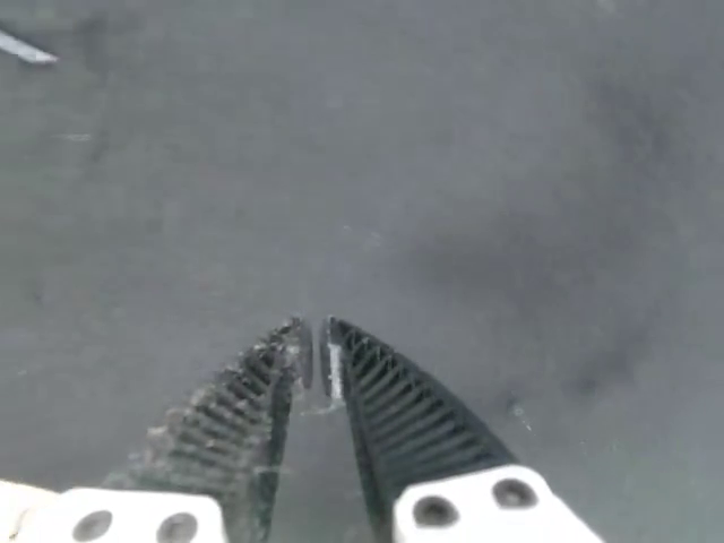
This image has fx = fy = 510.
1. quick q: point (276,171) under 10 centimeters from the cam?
no
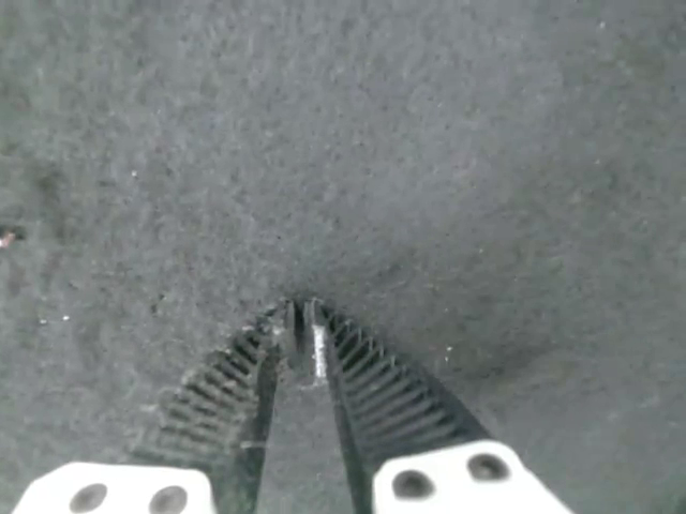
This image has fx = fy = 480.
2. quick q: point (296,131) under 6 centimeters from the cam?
no
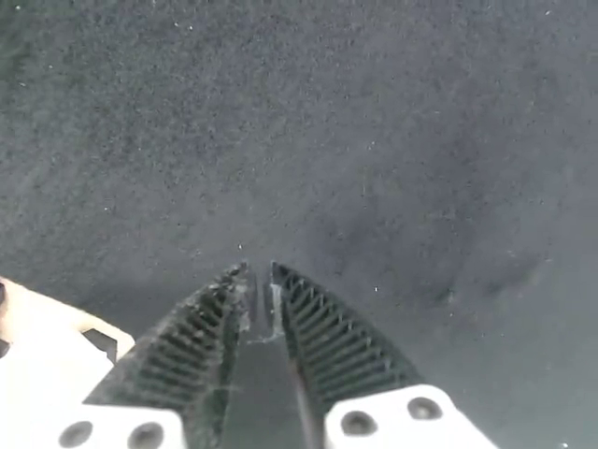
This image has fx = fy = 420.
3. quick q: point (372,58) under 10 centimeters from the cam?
no
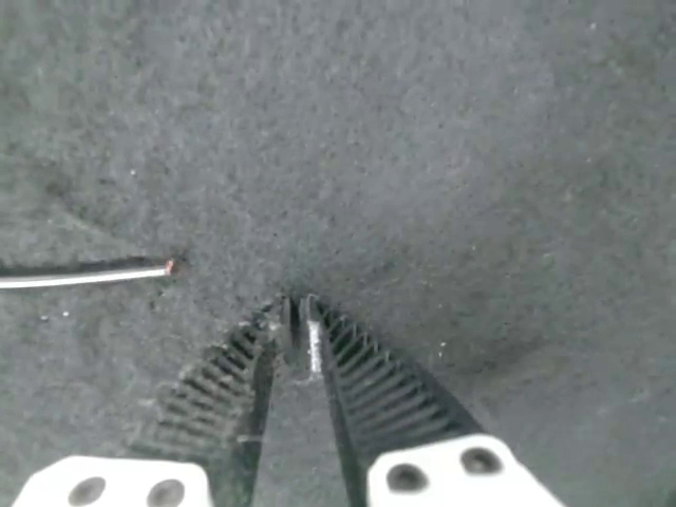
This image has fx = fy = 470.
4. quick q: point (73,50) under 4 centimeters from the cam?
no
